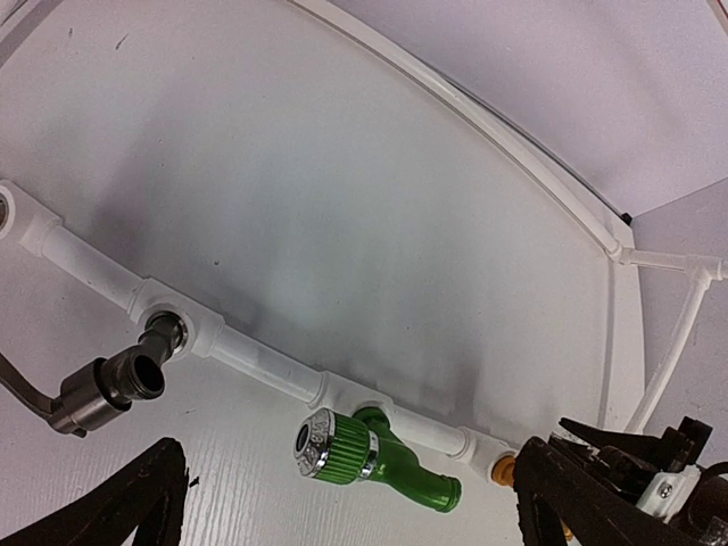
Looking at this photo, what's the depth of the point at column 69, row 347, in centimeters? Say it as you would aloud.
Twenty-two centimetres.
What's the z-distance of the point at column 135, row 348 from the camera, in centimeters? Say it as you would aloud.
Fourteen centimetres.
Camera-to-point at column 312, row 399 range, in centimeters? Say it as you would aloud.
Twenty-eight centimetres.
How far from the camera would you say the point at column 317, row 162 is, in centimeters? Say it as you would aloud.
Thirty-seven centimetres.
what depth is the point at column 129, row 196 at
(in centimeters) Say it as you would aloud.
Twenty-eight centimetres.
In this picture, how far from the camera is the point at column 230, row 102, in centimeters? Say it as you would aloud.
Thirty-four centimetres.
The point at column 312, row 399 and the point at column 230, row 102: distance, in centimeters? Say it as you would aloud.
Twenty-eight centimetres.
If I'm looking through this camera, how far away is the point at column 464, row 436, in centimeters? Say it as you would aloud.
Thirty-three centimetres.
